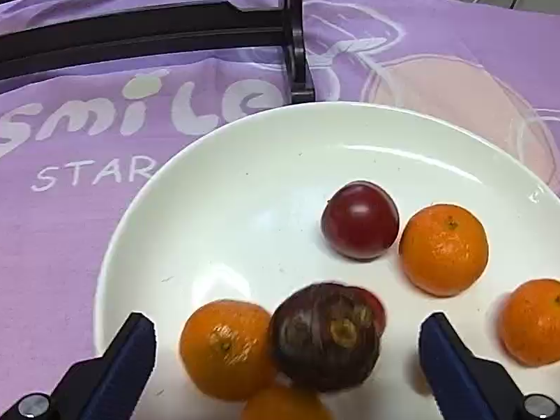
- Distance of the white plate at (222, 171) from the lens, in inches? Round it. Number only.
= 9
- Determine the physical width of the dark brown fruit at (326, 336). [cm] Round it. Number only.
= 4
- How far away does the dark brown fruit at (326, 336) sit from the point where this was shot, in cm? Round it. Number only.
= 14
